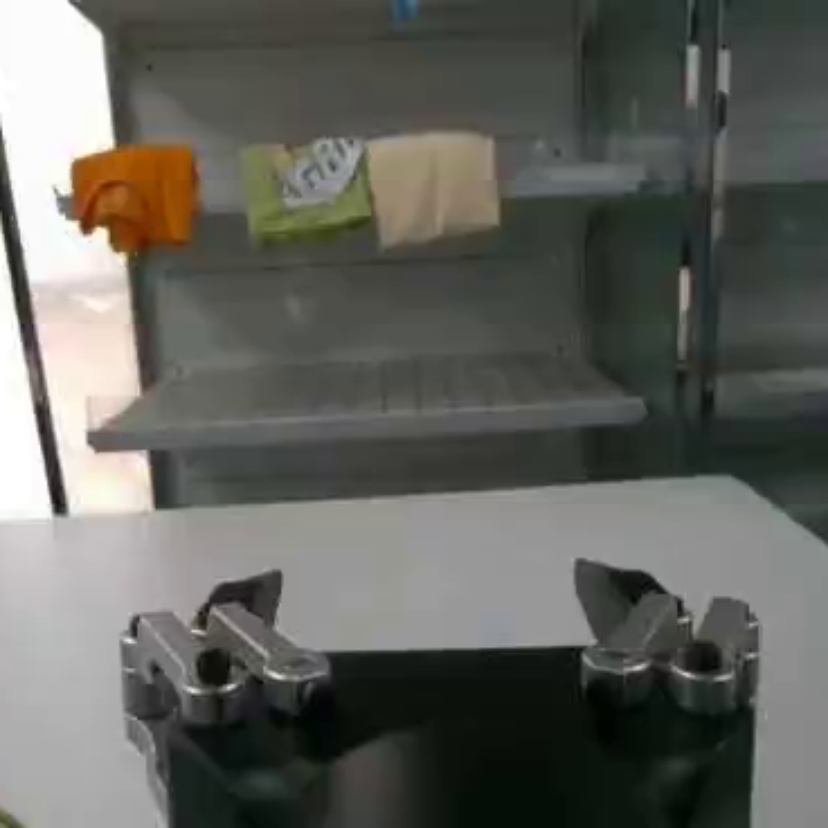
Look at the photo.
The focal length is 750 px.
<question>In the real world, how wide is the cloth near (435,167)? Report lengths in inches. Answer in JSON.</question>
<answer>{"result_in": 7.2}</answer>
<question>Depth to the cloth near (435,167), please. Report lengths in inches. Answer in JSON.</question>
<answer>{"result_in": 43.8}</answer>
